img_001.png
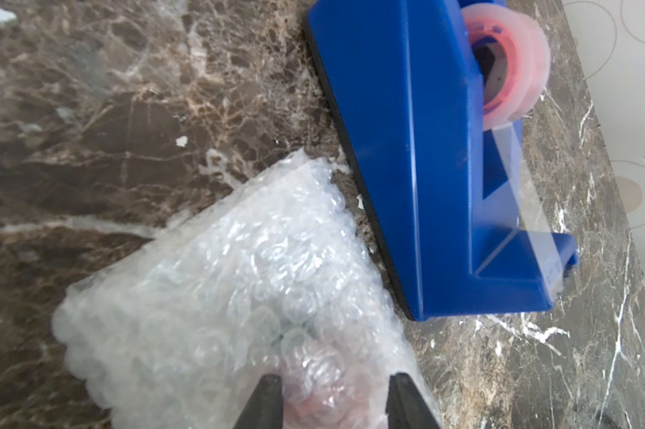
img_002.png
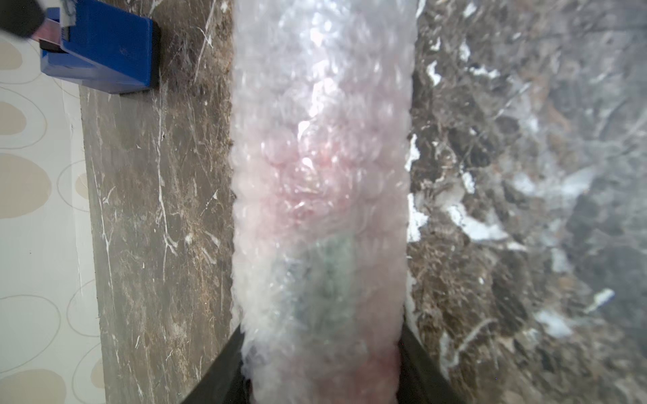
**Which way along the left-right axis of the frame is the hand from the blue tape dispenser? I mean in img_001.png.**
Left.

